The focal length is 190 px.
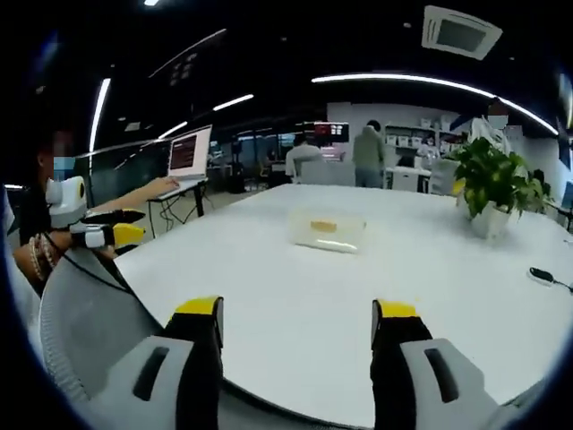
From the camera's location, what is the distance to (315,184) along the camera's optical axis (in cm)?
160.7

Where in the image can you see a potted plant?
(491, 184)

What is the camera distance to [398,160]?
4.650 metres

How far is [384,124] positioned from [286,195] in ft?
17.155

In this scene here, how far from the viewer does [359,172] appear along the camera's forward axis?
257.6 cm

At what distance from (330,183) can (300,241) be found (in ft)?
3.889

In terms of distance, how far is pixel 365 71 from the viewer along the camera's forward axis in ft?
9.887

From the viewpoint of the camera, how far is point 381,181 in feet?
8.508

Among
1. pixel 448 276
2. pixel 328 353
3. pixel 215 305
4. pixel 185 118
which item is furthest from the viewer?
pixel 185 118

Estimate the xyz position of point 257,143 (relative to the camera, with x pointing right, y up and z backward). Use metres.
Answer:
(-1.078, 2.227, -5.344)

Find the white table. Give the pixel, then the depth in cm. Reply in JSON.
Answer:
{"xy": [430, 296], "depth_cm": 24.8}

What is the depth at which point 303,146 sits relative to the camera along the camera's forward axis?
99.23 inches

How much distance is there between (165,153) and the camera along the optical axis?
4.562 m

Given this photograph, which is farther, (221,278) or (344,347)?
(221,278)

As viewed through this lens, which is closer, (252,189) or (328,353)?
(328,353)

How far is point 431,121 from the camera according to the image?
3981 mm

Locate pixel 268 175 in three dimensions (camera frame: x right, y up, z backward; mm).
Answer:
(-711, 1208, -5267)

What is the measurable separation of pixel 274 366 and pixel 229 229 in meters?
0.484

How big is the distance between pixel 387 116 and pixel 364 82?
119.9cm
